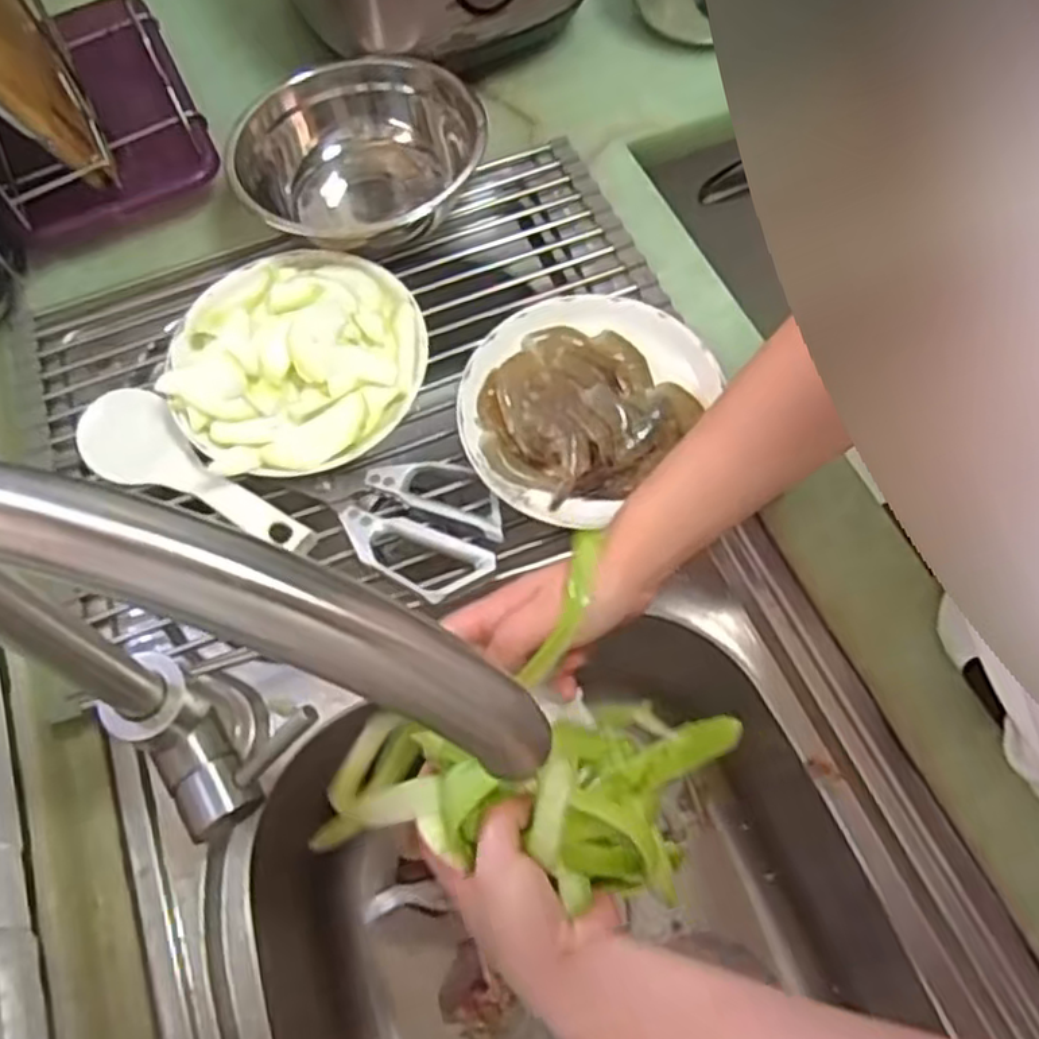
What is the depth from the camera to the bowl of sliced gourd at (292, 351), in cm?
63.1
